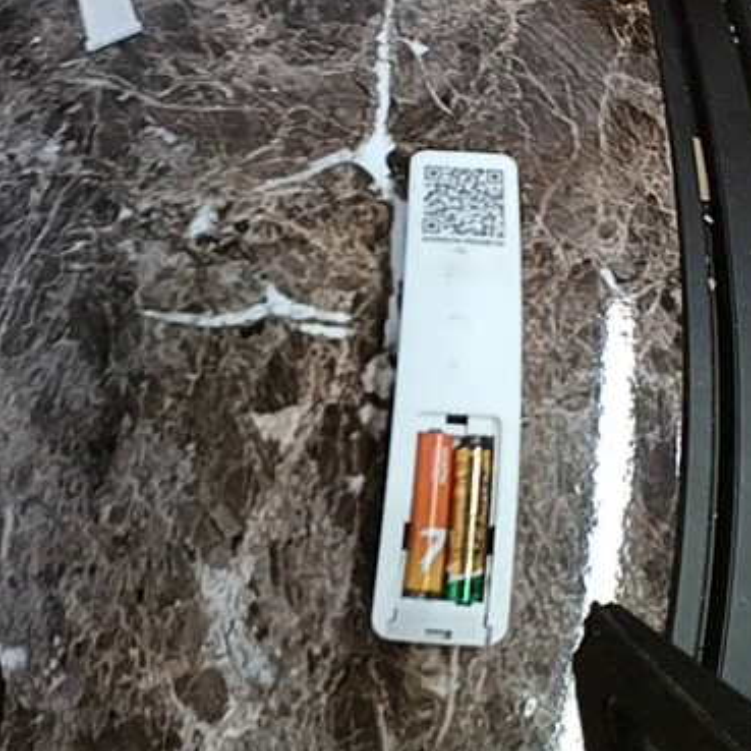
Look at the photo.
Question: If the picture were rotated 90 degrees clockwise, would the black rail at pixel column 737, row 308 appear above or below the white remote control at pixel column 456, row 389?
Answer: below

Question: On a round trip from its current spot to the white remote control at pixel column 456, row 389 and back, does the gripper's return leg head left in the camera view?
Answer: yes

